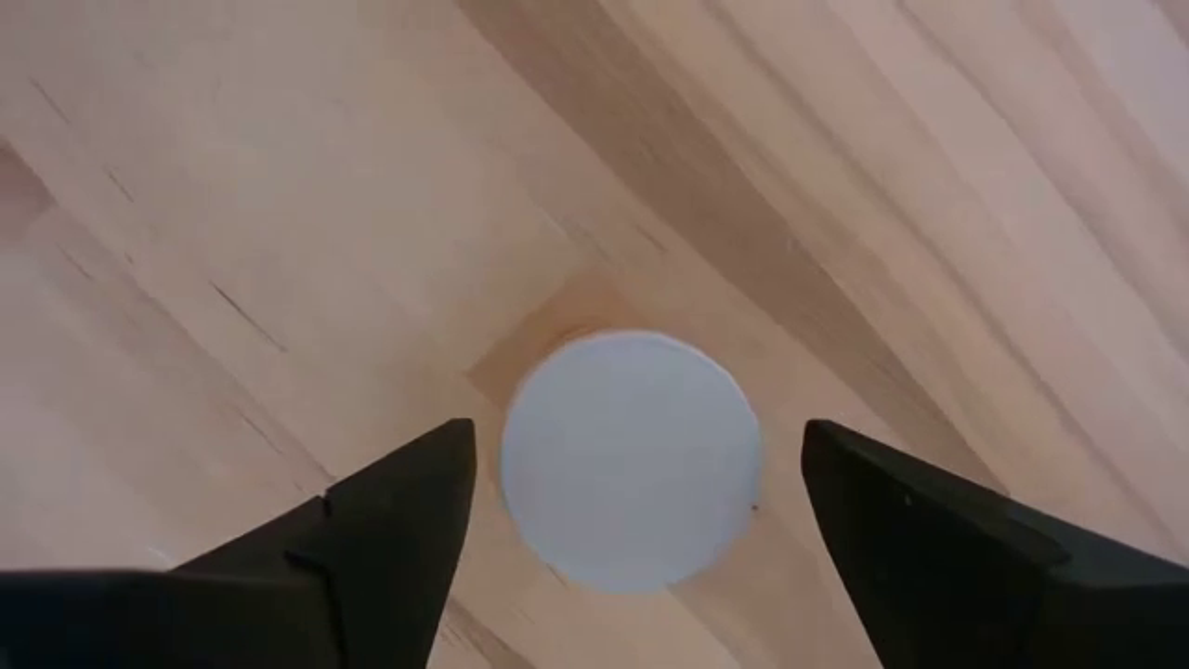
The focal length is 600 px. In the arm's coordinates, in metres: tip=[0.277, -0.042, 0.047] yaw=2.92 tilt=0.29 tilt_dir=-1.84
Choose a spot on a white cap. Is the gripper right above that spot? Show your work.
White cap: pixel (628, 461)
Spot straight below the gripper: (649, 438)
Gap right in the picture ≈ -0.005 m
Gap up in the picture ≈ -0.002 m
Picture right, in the arm's axes = (cos(yaw), sin(yaw)) = (cos(2.92), sin(2.92)) = (-0.976, 0.220)
Picture up, in the arm's axes = (-sin(yaw), cos(yaw)) = (-0.220, -0.976)
Move = gap right * picture right + gap up * picture up = -0.005 * (-0.976, 0.220) + (-0.002) * (-0.220, -0.976) = (0.005, 0.001) m
New position = tip + move = (0.277, -0.042) + (0.005, 0.001) = (0.282, -0.041) m
Length of the move = sqrt(0.005^2 + 0.001^2) = 0.005 m
Lined up (within 0.02 m)? 0.005 < 0.02, so yes
